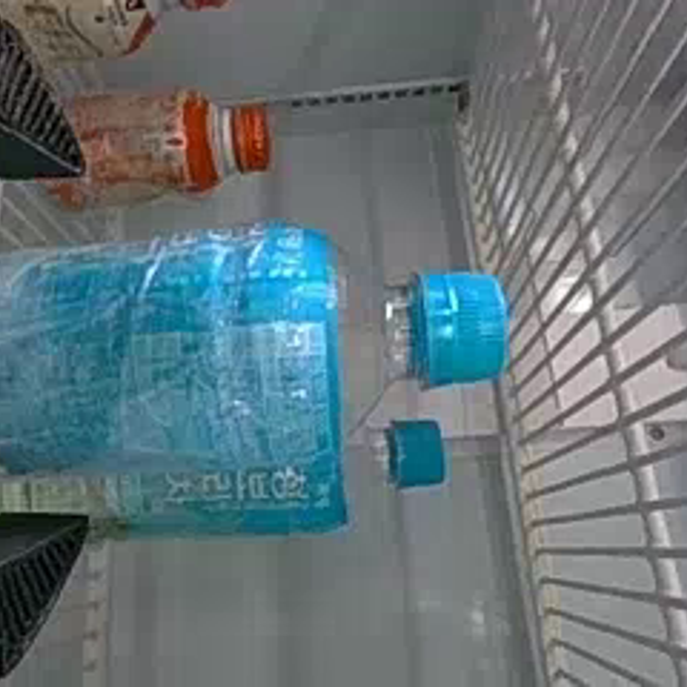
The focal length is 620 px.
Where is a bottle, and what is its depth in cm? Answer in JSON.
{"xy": [164, 144], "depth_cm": 33.5}
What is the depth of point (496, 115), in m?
0.410
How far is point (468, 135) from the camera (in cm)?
48.3
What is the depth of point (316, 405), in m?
0.144
